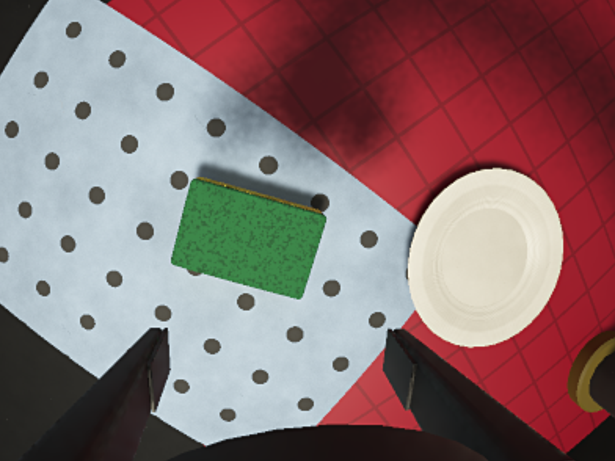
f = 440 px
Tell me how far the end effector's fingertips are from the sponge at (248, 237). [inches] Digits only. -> 6.3
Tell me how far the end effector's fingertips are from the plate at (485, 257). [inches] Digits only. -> 10.3
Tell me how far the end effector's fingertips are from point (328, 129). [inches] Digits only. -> 8.6
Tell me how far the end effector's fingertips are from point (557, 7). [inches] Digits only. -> 15.6
